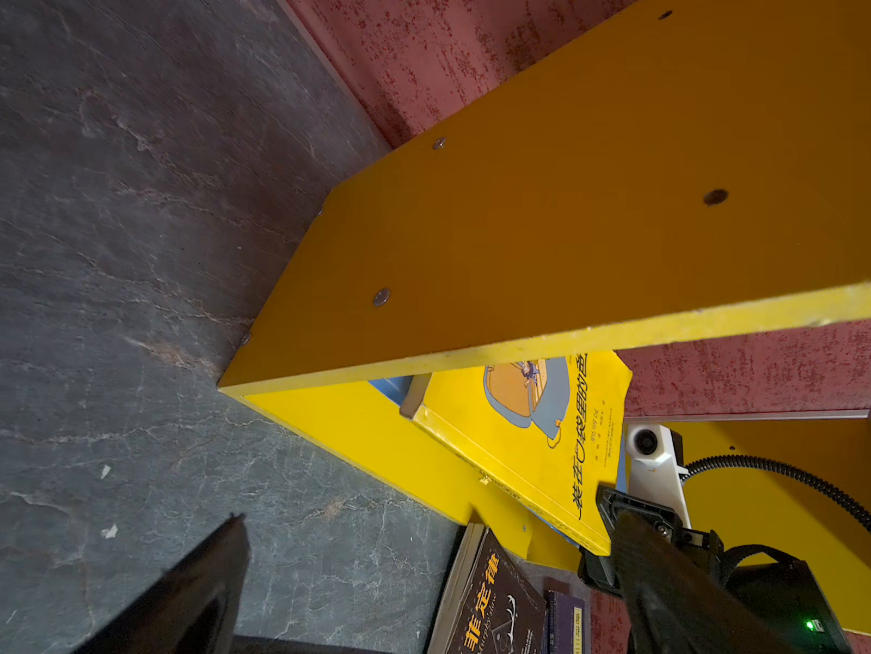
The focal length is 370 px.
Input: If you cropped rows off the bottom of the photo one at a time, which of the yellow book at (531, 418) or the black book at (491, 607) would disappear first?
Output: the black book
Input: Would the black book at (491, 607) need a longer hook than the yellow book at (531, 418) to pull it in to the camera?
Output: yes
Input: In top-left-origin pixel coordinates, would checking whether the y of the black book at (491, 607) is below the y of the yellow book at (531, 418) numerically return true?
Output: no
